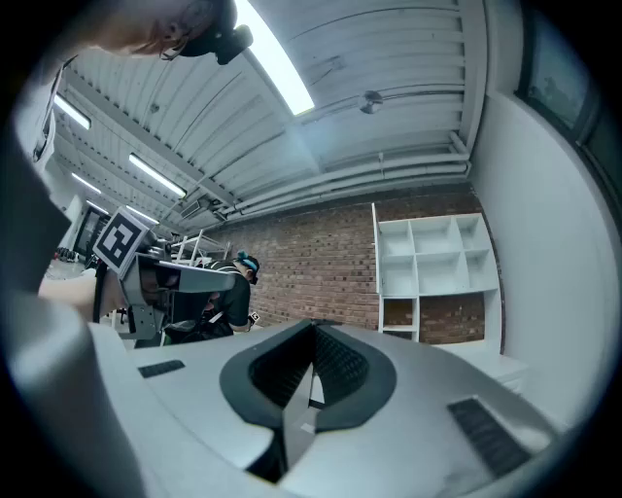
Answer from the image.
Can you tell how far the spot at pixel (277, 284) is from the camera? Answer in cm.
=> 190.0 centimetres
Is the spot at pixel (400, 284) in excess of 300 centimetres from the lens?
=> No
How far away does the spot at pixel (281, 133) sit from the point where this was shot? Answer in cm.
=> 147.1 centimetres
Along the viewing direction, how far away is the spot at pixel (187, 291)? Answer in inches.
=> 5.6 inches
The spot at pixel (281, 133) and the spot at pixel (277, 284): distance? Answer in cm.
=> 189.6 centimetres
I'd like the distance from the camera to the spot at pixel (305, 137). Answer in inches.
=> 55.8 inches
